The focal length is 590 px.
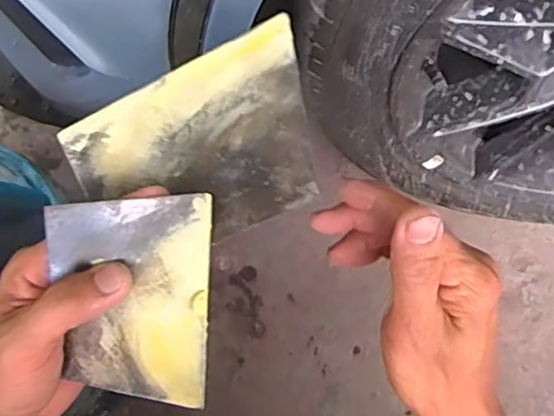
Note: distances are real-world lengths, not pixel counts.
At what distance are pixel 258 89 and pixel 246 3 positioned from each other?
115 millimetres

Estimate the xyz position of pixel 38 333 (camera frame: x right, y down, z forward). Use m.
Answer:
(-0.118, 0.062, 0.284)

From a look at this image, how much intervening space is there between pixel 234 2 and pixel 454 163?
35.7 centimetres

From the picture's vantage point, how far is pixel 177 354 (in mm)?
319

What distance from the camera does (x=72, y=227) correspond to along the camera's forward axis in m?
0.302

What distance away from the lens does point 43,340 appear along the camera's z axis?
28.6cm

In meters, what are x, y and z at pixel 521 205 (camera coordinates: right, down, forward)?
(0.295, -0.003, 0.726)

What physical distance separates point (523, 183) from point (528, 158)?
7.2 cm

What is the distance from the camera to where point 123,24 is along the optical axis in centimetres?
44.5

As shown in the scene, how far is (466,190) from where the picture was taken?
69.7 cm

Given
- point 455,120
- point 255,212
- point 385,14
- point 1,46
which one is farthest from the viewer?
point 1,46

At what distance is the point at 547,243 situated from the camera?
78.5 cm

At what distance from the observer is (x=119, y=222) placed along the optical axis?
30.1cm

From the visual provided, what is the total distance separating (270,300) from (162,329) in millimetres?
475

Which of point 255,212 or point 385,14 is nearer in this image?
point 255,212

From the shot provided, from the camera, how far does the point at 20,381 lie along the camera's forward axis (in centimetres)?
29.3

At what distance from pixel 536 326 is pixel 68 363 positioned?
61.8cm

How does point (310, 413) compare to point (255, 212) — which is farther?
point (310, 413)

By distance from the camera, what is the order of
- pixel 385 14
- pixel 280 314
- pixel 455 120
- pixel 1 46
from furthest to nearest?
pixel 280 314, pixel 1 46, pixel 455 120, pixel 385 14

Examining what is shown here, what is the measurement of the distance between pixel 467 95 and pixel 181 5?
0.937 feet

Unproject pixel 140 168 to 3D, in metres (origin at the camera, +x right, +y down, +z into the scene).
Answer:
(-0.075, -0.021, 0.319)

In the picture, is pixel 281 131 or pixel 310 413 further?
pixel 310 413

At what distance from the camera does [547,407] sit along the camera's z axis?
2.352 ft
